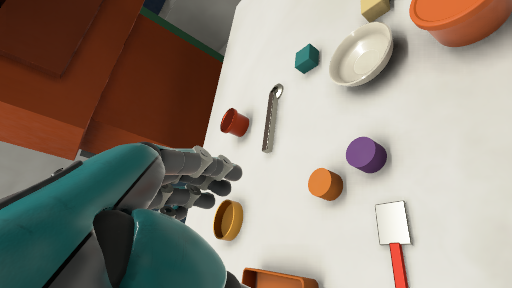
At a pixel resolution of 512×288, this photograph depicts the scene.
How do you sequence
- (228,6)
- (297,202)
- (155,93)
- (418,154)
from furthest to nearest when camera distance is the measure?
(228,6), (155,93), (297,202), (418,154)

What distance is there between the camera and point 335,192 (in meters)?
0.341

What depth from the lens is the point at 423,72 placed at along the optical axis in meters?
0.314

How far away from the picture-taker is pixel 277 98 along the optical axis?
55.6 centimetres

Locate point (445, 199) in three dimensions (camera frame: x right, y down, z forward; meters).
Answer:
(0.184, 0.054, 0.249)

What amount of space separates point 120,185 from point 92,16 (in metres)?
1.230

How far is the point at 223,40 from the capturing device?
3768mm

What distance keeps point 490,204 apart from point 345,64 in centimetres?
26.8

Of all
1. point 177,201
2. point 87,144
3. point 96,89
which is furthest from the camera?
point 87,144

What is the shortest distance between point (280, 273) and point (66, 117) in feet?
3.023

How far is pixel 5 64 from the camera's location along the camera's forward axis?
82.9 centimetres

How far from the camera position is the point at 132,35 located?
120.0 cm

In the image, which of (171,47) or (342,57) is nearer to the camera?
(342,57)

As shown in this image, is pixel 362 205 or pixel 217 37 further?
pixel 217 37

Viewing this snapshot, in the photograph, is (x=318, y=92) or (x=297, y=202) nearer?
(x=297, y=202)

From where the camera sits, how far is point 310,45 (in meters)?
0.486

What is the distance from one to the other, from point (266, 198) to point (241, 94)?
35.5 centimetres

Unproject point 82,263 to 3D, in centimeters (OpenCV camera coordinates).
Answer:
(-2.9, 2.0, 4.2)

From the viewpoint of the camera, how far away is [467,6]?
0.245 meters

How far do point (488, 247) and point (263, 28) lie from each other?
2.372 feet

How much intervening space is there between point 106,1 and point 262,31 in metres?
0.778

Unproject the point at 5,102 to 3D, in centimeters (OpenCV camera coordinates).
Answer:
(-78.7, -13.0, 80.5)

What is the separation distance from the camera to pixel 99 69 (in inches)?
39.39
